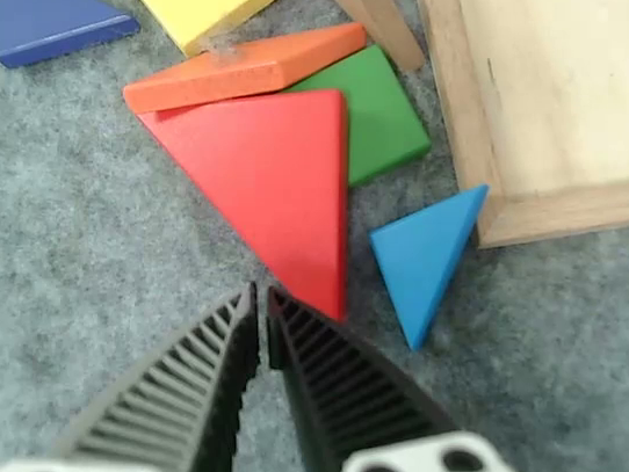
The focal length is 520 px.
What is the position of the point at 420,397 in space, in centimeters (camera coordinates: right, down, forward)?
(1.8, 2.7, 9.0)

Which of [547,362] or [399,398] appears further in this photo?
[547,362]

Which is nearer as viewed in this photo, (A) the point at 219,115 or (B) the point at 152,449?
(B) the point at 152,449

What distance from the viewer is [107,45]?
169 mm

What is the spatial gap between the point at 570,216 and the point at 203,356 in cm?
10.1

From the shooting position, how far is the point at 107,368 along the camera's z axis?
15.1 centimetres

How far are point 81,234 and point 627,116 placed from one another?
16.3cm

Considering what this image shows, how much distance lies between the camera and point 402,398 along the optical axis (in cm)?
9.0

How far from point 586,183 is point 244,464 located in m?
0.122

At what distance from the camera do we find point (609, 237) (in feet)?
0.477

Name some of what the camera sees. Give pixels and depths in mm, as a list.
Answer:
- purple triangle (45, 11): 165 mm
- small blue triangle (427, 261): 137 mm
- large red triangle (270, 184): 145 mm

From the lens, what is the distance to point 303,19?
0.544ft

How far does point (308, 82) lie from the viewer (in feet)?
0.503

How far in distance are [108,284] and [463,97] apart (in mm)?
118

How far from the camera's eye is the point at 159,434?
0.267ft

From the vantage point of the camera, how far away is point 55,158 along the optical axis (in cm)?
16.4

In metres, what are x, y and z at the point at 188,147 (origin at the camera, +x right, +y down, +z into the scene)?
(-0.037, -0.026, 0.151)

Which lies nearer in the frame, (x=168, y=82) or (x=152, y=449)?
(x=152, y=449)
